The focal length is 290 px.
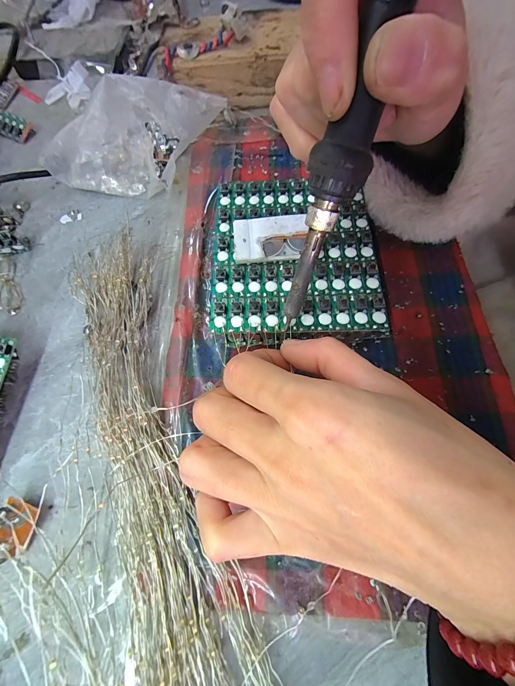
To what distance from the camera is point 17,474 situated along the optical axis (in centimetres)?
16.3

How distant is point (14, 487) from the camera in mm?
160

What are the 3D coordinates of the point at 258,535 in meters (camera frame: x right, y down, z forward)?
(0.000, 0.070, 0.107)

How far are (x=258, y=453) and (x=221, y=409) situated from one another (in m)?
0.024

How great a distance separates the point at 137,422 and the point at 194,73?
29.9 centimetres

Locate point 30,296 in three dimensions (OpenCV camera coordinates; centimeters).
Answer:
(-16.2, -3.4, 21.1)

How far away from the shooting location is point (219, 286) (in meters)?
0.169

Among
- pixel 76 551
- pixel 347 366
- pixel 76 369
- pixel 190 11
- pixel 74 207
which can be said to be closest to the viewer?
pixel 347 366

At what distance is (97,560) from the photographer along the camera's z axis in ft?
0.478

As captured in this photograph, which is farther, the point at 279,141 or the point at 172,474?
the point at 279,141

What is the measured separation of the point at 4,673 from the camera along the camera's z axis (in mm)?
131

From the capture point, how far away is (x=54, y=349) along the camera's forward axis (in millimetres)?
193

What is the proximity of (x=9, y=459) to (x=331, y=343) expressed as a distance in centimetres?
18.9

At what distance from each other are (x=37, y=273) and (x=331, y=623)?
0.912 ft

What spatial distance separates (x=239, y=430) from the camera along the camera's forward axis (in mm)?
107

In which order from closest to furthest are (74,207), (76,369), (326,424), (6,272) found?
(326,424) < (76,369) < (6,272) < (74,207)

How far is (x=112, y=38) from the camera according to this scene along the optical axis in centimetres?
32.5

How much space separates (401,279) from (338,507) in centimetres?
16.3

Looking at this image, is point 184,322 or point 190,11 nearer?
point 184,322

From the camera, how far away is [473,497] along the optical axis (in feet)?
0.262

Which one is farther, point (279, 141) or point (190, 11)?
point (190, 11)

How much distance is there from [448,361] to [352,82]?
15.0 centimetres

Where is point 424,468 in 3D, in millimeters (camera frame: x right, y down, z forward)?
(47, 35, 83)
